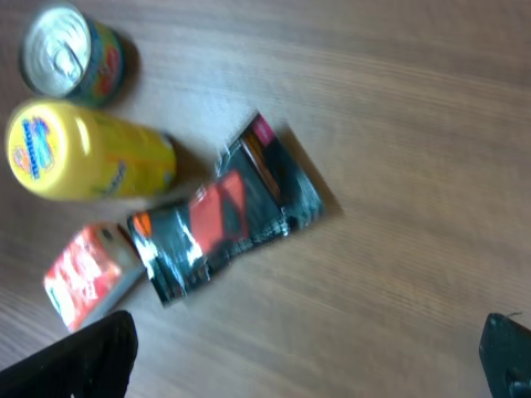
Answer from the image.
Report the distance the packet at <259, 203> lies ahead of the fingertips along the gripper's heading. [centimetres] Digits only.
15.6
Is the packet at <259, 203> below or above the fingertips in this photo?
above
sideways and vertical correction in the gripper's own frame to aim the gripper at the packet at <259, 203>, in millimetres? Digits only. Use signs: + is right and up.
-35, -37
